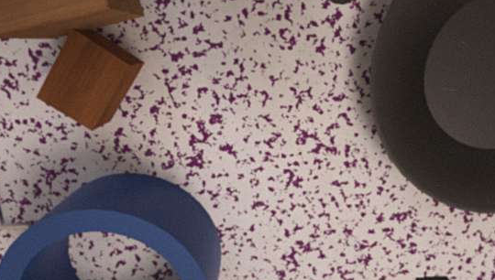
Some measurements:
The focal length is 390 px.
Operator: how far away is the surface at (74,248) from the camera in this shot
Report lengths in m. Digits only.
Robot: 0.227
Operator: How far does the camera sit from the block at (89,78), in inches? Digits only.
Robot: 7.1
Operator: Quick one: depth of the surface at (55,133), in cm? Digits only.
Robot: 21.1
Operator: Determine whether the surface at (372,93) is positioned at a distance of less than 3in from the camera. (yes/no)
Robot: no
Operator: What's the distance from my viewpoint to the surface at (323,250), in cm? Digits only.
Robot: 22.3
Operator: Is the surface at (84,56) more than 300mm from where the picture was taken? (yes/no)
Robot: no
